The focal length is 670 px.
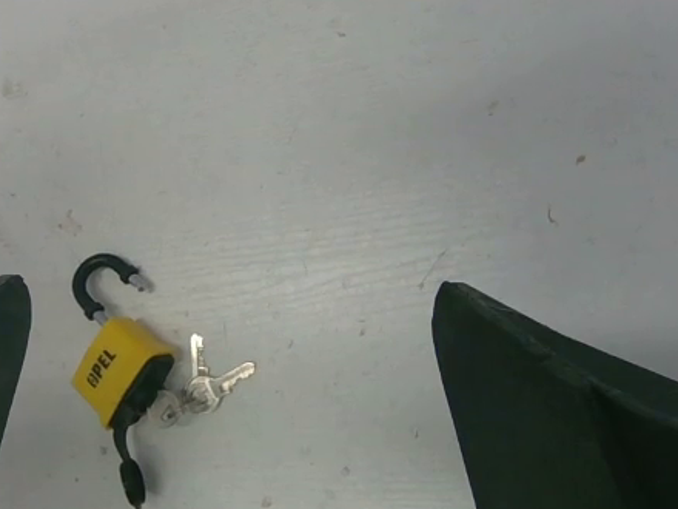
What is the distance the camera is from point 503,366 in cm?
11.7

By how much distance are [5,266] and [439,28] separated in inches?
11.03

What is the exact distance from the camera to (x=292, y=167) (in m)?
0.349

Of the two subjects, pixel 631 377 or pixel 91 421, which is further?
pixel 91 421

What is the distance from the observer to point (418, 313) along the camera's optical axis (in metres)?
0.331

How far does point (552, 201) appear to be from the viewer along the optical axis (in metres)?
0.323

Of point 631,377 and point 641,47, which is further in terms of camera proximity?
point 641,47

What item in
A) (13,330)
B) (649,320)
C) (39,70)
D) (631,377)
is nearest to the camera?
(631,377)

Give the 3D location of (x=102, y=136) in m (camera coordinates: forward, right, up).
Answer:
(0.373, -0.138, 0.069)

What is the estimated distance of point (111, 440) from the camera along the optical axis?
1.168 feet

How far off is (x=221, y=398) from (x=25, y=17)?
0.872ft

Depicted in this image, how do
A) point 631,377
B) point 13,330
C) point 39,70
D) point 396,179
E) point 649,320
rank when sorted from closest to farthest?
point 631,377
point 13,330
point 649,320
point 396,179
point 39,70

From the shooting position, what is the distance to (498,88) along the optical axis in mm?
332

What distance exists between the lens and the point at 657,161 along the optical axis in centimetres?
31.6

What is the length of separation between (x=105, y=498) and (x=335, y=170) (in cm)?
21.4

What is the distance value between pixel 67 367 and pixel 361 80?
0.226m

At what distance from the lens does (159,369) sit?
13.11 inches

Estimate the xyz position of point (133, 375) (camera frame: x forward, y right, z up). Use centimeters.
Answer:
(32.4, -10.2, -6.0)

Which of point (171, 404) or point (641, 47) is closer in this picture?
point (641, 47)

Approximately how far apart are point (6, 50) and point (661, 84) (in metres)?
0.365

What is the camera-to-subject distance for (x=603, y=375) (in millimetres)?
99

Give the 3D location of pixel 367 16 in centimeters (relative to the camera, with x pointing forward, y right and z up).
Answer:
(34.8, 1.4, 12.4)

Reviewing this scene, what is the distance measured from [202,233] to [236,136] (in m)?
0.056
